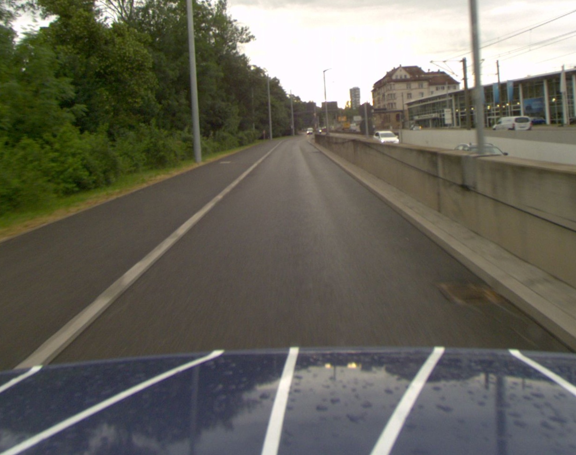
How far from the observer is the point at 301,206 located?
9469 millimetres

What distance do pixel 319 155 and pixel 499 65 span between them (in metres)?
56.6

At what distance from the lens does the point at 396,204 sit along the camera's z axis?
8642 mm

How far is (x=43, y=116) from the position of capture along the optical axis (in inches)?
500

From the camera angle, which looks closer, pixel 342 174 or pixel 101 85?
pixel 342 174

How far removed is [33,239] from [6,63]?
11518 millimetres

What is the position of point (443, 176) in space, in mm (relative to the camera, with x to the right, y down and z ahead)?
(2347, -769, 6392)

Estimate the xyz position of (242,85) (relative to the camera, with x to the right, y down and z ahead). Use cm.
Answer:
(-697, -2175, 6303)

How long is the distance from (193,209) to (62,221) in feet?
8.14

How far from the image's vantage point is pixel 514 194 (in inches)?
172

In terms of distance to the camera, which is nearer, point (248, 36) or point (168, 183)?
point (168, 183)

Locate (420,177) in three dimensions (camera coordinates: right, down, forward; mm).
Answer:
(2369, -903, 7563)

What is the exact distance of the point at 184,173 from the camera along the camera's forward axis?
55.4 feet

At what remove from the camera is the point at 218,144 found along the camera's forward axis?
109 ft

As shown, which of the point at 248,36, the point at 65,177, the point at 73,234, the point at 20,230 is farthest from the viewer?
the point at 248,36

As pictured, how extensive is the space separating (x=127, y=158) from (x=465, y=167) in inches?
581

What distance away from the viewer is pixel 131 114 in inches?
1007

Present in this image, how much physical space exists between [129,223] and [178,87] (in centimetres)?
3135

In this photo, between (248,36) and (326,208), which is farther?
(248,36)

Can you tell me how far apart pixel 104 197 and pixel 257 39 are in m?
44.9

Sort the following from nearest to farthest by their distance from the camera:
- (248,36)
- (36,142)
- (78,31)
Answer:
1. (36,142)
2. (78,31)
3. (248,36)

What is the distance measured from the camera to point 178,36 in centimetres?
3691

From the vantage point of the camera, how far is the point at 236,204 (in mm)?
9933
